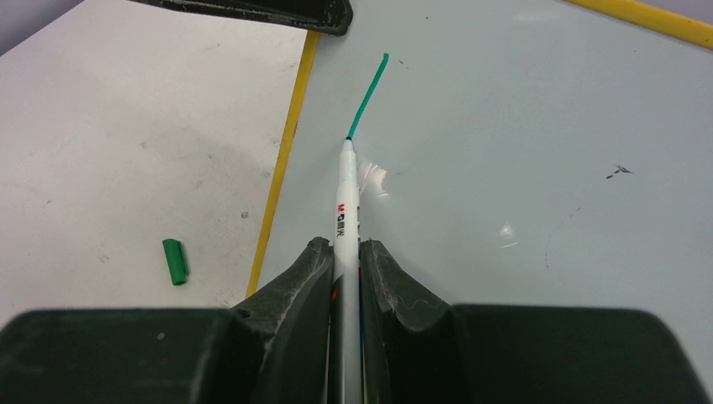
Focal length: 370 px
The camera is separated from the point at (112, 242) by 32.8 cm.
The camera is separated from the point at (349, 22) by 15.4 cm.
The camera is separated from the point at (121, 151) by 37.1 cm.
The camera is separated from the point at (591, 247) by 15.0 cm.
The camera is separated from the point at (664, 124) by 12.6 cm.
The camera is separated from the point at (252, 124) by 38.9 cm.
